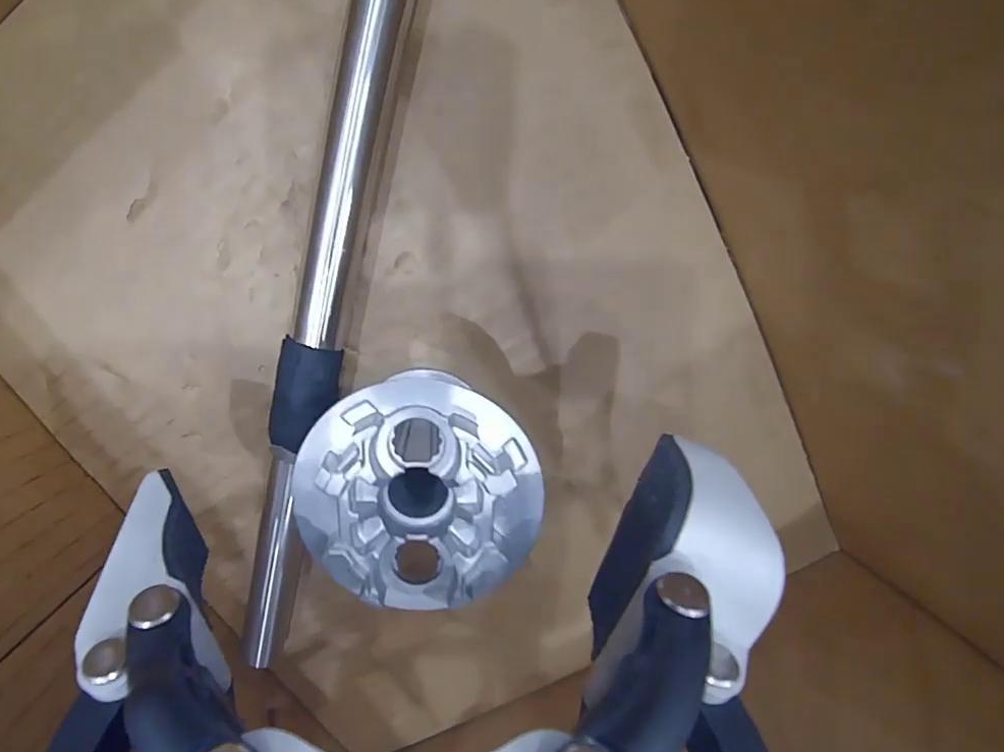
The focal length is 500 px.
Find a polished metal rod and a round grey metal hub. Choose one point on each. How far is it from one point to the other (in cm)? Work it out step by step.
Polished metal rod: pixel (383, 1), depth: about 11.7 cm
Round grey metal hub: pixel (419, 482), depth: about 11.5 cm
Gap across the image: about 12.0 cm
Depth gap = 11.7 - 11.5 = 0.2 cm
Total distance = sqrt(gap across the image^2 + depth gap^2) = sqrt(12.0^2 + 0.2^2) = 12.0 cm
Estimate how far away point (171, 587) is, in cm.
8.6
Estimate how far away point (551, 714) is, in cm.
18.9
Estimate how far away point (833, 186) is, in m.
0.10
